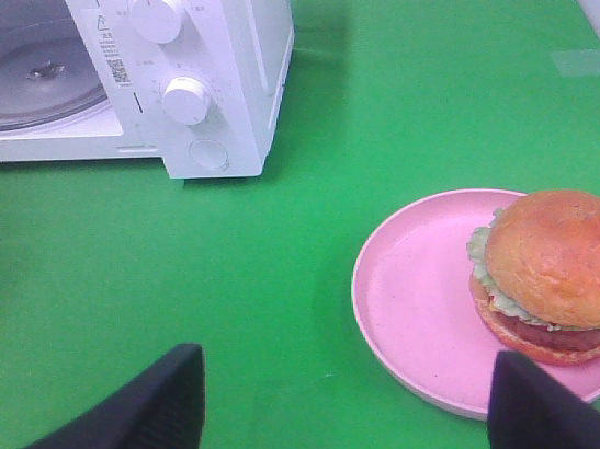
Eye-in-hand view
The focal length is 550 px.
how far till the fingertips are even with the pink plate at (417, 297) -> 11.3 inches
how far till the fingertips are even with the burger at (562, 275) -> 7.9 inches
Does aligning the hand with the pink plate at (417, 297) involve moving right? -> Yes
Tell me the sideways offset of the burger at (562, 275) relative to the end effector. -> 5.2 inches right
